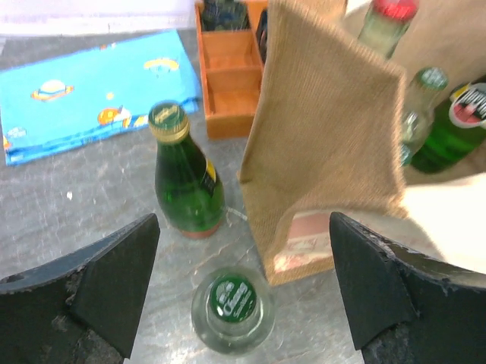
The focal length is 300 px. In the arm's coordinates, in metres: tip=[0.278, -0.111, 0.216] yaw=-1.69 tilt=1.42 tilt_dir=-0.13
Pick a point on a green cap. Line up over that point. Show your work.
Green cap: at (233, 295)
Spot straight below the gripper: (236, 294)
Offset right in the image ≈ -0.004 m
Offset up in the image ≈ -0.030 m
Image right, in the arm's axes = (cos(yaw), sin(yaw)) = (cos(-1.69), sin(-1.69)) = (-0.119, -0.993)
Image up, in the arm's axes = (-sin(yaw), cos(yaw)) = (0.993, -0.119)
Move = offset right × image right + offset up × image up = -0.004 × (-0.119, -0.993) + (-0.030) × (0.993, -0.119) = (-0.029, 0.008) m
Target = tip + move = (0.278, -0.111) + (-0.029, 0.008) = (0.249, -0.103) m
Distance to move = √((-0.029)² + 0.008²) = 0.030 m
Already lined up (within 0.02 m)? 0.030 ≥ 0.02, so no
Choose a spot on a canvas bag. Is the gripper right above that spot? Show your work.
Canvas bag: at (321, 157)
Spot straight below the gripper: (236, 294)
Offset right in the image ≈ 0.062 m
Offset up in the image ≈ 0.071 m
Image right, in the arm's axes = (cos(yaw), sin(yaw)) = (cos(-1.69), sin(-1.69)) = (-0.119, -0.993)
Image up, in the arm's axes = (-sin(yaw), cos(yaw)) = (0.993, -0.119)
Move = offset right × image right + offset up × image up = 0.062 × (-0.119, -0.993) + 0.071 × (0.993, -0.119) = (0.063, -0.070) m
Target = tip + move = (0.278, -0.111) + (0.063, -0.070) = (0.341, -0.181) m
Distance to move = √(0.063² + (-0.070)²) = 0.094 m
Lined up (within 0.02 m)? 0.094 ≥ 0.02, so no
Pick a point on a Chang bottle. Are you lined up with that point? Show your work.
Chang bottle: at (458, 133)
Spot straight below the gripper: (236, 294)
Offset right in the image ≈ 0.247 m
Offset up in the image ≈ 0.152 m
Image right, in the arm's axes = (cos(yaw), sin(yaw)) = (cos(-1.69), sin(-1.69)) = (-0.119, -0.993)
Image up, in the arm's axes = (-sin(yaw), cos(yaw)) = (0.993, -0.119)
Move = offset right × image right + offset up × image up = 0.247 × (-0.119, -0.993) + 0.152 × (0.993, -0.119) = (0.122, -0.263) m
Target = tip + move = (0.278, -0.111) + (0.122, -0.263) = (0.400, -0.374) m
Distance to move = √(0.122² + (-0.263)²) = 0.290 m
Lined up (within 0.02 m)? 0.290 ≥ 0.02, so no
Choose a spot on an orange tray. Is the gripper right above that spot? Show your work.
Orange tray: at (230, 61)
Spot straight below the gripper: (236, 294)
Offset right in the image ≈ -0.013 m
Offset up in the image ≈ 0.368 m
Image right, in the arm's axes = (cos(yaw), sin(yaw)) = (cos(-1.69), sin(-1.69)) = (-0.119, -0.993)
Image up, in the arm's axes = (-sin(yaw), cos(yaw)) = (0.993, -0.119)
Move = offset right × image right + offset up × image up = -0.013 × (-0.119, -0.993) + 0.368 × (0.993, -0.119) = (0.367, -0.031) m
Target = tip + move = (0.278, -0.111) + (0.367, -0.031) = (0.645, -0.142) m
Distance to move = √(0.367² + (-0.031)²) = 0.368 m
Lined up (within 0.02 m)? 0.368 ≥ 0.02, so no
